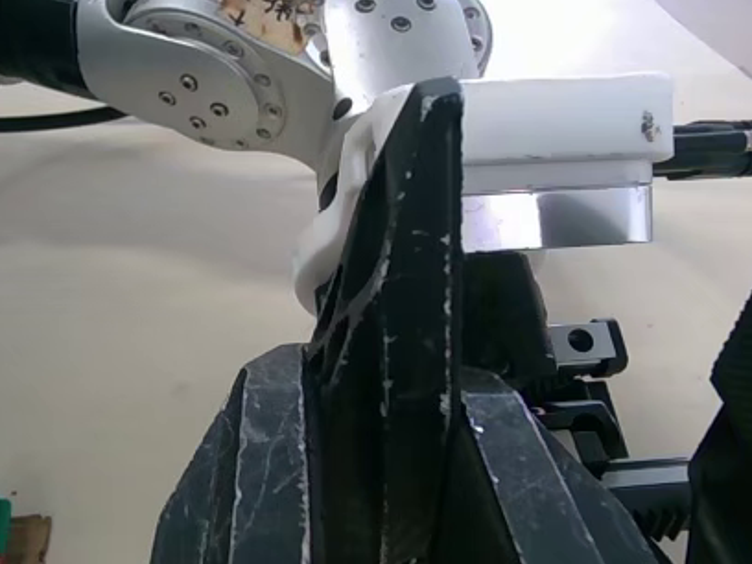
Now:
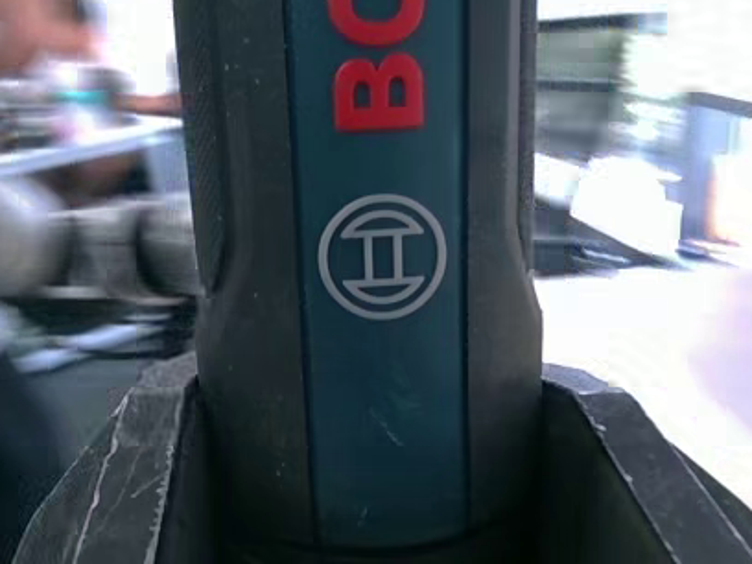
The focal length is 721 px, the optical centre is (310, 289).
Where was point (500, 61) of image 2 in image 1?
moved
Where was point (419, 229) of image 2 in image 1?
moved
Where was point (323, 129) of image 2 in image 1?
moved
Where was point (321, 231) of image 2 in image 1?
moved
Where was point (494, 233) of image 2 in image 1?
moved
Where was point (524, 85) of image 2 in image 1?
moved
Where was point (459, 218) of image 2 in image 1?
moved
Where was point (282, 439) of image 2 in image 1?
moved
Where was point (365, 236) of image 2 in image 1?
moved
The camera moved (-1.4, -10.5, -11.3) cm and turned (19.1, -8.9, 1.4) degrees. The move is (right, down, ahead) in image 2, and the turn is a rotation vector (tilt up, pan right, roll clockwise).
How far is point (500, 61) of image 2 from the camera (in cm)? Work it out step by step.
Match in image 1: it moved, so can't triangulate
Depth ~ 6.3 cm
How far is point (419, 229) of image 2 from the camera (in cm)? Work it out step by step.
Match in image 1: it moved, so can't triangulate
Depth ~ 6.5 cm
